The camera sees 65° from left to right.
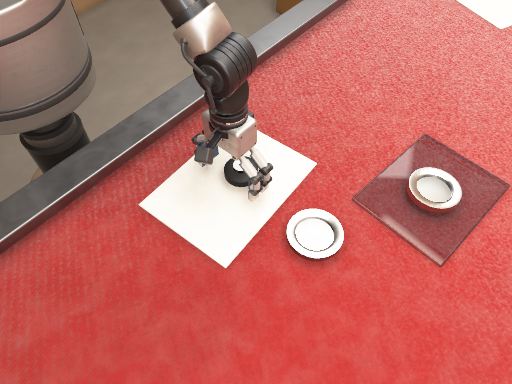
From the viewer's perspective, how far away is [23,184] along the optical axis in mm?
1753

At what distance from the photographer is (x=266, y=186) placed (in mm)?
751

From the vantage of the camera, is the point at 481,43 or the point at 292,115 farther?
the point at 481,43

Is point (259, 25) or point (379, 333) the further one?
point (259, 25)

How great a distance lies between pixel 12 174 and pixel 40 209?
4.140ft

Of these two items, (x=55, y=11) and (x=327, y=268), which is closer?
(x=327, y=268)

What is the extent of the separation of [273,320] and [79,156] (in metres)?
0.503

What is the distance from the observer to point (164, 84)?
214.9 centimetres

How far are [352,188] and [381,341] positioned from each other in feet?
0.979

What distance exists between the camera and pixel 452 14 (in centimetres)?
117.7

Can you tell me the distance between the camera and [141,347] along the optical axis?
2.040ft

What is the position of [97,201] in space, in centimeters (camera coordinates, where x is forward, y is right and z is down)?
(78.2, -31.0, 1.9)

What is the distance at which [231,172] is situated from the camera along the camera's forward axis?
0.795 m

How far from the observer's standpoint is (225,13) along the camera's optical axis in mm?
2557

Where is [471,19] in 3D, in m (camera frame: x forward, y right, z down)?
(1.162, 0.626, -0.501)

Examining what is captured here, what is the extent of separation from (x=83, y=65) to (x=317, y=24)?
25.31 inches

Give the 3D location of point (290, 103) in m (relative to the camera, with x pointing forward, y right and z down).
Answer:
(0.949, 0.082, -0.210)

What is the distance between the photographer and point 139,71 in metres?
2.212

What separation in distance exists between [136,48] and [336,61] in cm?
165.5

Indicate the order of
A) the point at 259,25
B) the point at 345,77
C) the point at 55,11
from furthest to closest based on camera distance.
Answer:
the point at 259,25 > the point at 345,77 > the point at 55,11

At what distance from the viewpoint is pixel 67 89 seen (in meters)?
0.881

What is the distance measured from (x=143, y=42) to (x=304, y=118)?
1.796 meters

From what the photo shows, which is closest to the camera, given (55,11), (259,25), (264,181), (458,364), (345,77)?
(458,364)
